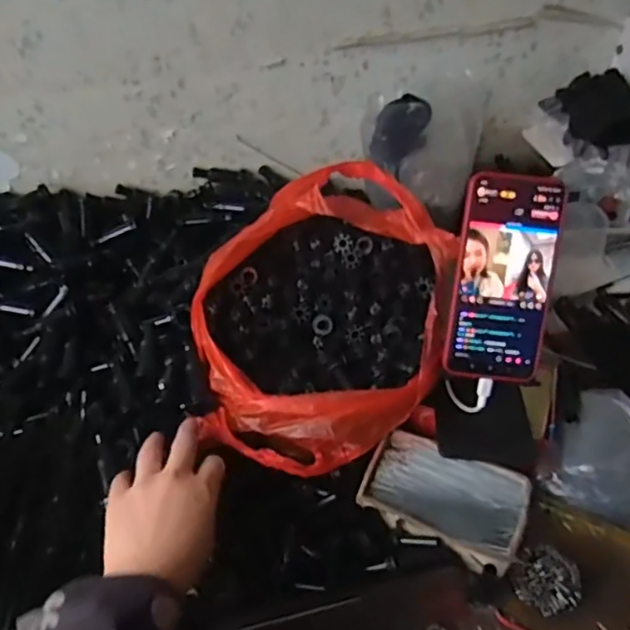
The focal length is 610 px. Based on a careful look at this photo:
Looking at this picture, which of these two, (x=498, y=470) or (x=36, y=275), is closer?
(x=498, y=470)

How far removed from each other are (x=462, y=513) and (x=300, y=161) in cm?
49.3

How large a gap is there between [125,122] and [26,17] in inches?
5.55

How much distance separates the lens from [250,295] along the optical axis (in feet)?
1.87

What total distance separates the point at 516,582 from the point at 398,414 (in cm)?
15.4

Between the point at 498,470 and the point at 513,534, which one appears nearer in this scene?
the point at 513,534

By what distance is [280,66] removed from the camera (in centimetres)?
71.9

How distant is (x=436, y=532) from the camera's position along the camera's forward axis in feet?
1.57

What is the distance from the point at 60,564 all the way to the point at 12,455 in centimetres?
10.2

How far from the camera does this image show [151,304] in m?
0.62

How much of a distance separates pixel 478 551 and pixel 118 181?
58.0 cm

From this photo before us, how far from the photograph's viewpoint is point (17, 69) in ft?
2.13

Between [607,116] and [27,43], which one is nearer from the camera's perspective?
[27,43]

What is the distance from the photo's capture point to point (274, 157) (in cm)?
79.0

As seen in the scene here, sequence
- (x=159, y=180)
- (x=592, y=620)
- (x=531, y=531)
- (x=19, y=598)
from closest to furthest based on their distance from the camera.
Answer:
(x=19, y=598) → (x=592, y=620) → (x=531, y=531) → (x=159, y=180)

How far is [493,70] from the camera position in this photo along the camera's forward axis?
791 mm

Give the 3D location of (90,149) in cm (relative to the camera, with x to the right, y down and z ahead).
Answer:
(-26.7, -19.6, 71.8)

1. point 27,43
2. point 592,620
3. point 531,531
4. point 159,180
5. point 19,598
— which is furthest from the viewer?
point 159,180

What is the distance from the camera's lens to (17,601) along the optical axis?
0.41 m

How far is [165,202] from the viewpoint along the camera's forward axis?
742 millimetres

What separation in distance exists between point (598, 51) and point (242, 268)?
0.58 meters

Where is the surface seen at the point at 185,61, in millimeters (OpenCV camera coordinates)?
(-146, -285, 685)

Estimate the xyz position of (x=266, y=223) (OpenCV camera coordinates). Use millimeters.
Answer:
(-45, -84, 560)
